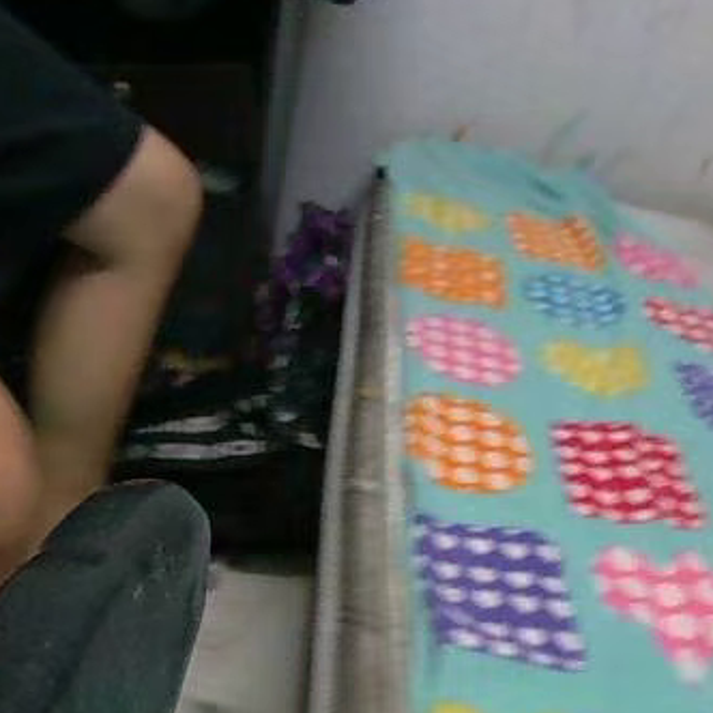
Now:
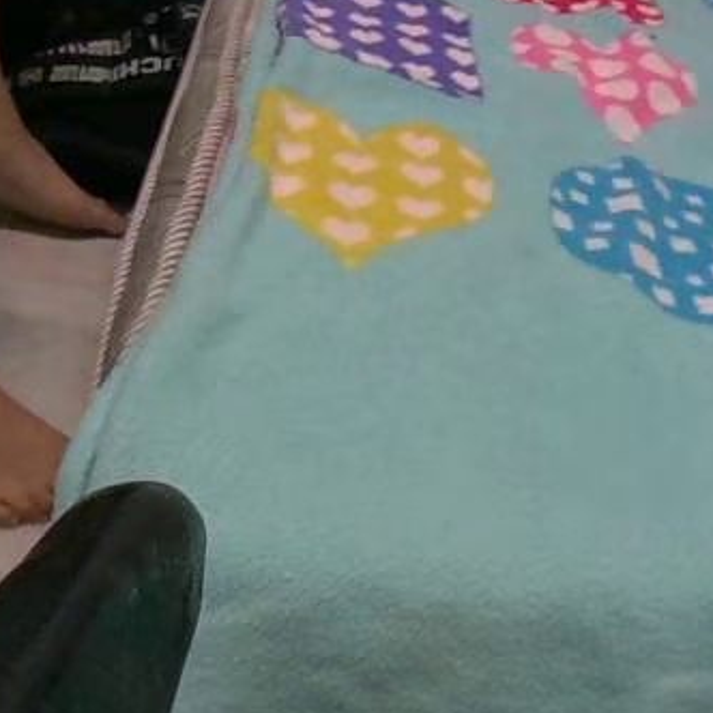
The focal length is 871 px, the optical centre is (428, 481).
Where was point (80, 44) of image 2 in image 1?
[179, 421]
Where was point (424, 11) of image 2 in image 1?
[524, 551]
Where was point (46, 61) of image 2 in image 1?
[150, 438]
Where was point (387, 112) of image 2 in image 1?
[518, 702]
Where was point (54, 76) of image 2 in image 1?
[158, 453]
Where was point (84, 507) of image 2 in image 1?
on the gripper
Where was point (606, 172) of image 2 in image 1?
out of view
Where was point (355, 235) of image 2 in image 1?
out of view
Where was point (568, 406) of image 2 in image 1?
out of view
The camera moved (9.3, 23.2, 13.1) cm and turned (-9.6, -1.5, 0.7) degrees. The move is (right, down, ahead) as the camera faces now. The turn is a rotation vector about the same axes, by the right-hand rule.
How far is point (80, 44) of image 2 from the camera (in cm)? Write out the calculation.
Match in image 1: (179, 421)
Lens distortion: small
With the camera's turn undone = (179, 421) rotated by (9.6, 1.5, -0.7) degrees = (196, 275)
Parallax in y = 275 − 44 = 231 px
Pixels from centre = 275 − 481 = -206 px
Depth = (focal length × move down − pixels from centre × move ahead) / parallax = (871 × 23.2 − (-206) × 13.1) / 231 = (20207.2 − (-2698.6)) / 231 = 22905.8 / 231 = 99.2 cm
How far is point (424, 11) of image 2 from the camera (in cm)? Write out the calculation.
Match in image 1: (524, 551)
Lens distortion: small
With the camera's turn undone = (524, 551) rotated by (9.6, 1.5, -0.7) degrees = (547, 403)
Parallax in y = 403 − 11 = 392 px
Pixels from centre = 403 − 481 = -78 px
Depth = (focal length × move down − pixels from centre × move ahead) / parallax = (871 × 23.2 − (-78) × 13.1) / 392 = (20207.2 − (-1021.8)) / 392 = 21229 / 392 = 54.2 cm
